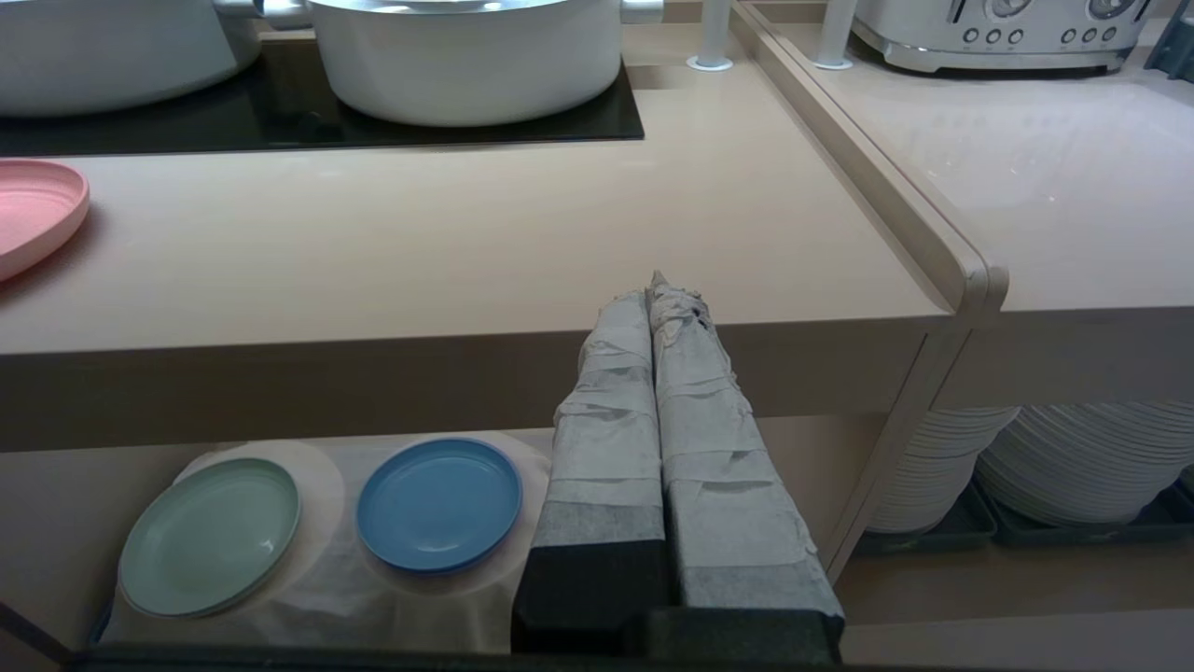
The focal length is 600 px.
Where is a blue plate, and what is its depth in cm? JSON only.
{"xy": [441, 496], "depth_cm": 74.1}
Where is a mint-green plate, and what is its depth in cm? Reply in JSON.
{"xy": [213, 530], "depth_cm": 71.0}
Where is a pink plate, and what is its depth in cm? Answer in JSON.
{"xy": [43, 188], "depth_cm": 46.7}
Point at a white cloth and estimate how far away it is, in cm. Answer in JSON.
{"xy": [338, 600], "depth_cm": 66.1}
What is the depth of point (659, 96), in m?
0.645
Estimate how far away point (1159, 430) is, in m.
0.645
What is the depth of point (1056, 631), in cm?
72.9
